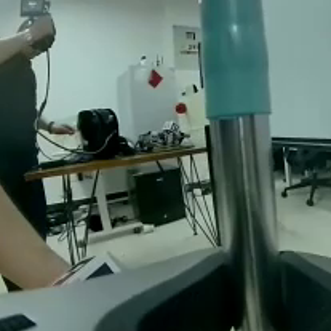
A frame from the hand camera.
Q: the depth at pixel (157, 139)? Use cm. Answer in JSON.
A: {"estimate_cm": 159}
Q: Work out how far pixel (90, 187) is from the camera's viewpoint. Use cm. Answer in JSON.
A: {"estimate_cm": 307}
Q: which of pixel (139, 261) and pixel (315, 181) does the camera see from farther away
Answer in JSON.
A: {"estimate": "pixel (315, 181)"}
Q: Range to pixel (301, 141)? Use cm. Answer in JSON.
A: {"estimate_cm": 38}
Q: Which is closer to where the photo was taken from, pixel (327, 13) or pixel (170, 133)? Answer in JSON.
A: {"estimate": "pixel (327, 13)"}
